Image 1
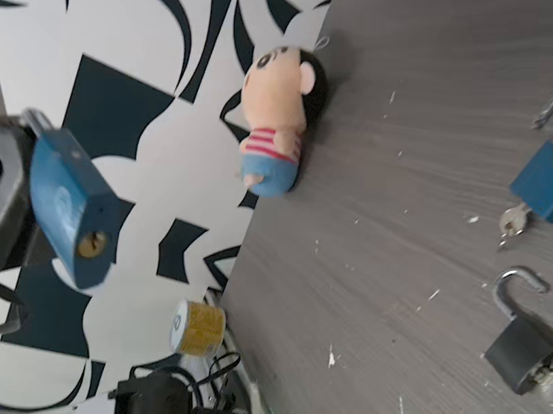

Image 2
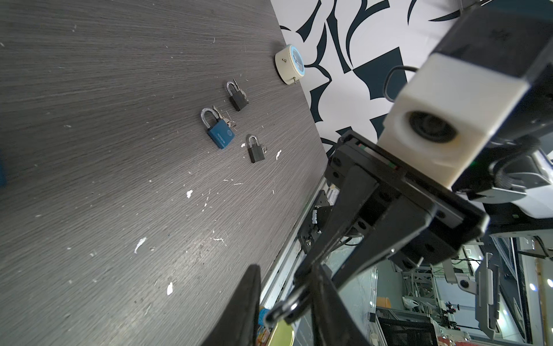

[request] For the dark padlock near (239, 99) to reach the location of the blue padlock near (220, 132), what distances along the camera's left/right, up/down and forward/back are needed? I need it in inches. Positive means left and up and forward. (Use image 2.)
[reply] [+0.7, -2.8, -2.3]
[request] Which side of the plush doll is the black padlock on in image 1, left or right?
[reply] right
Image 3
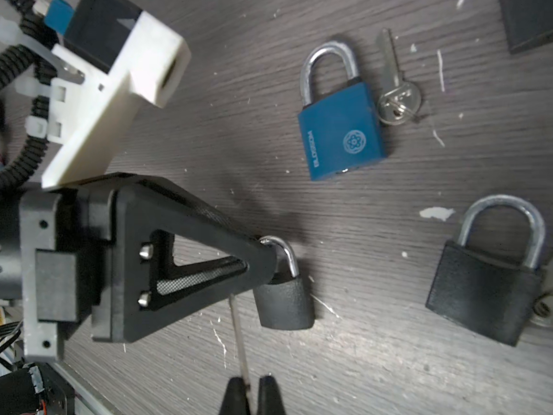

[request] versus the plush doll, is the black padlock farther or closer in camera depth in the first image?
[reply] closer
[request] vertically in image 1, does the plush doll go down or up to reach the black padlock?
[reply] down
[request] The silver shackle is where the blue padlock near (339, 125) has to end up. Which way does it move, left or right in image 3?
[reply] right
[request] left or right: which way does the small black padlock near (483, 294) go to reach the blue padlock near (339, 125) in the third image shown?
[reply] left
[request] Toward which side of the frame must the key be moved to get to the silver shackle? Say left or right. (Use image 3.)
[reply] right
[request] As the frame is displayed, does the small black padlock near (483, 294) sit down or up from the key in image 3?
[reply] down
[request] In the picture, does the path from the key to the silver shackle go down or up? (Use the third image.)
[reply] down
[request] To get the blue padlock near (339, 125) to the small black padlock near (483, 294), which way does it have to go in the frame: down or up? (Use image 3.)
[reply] down
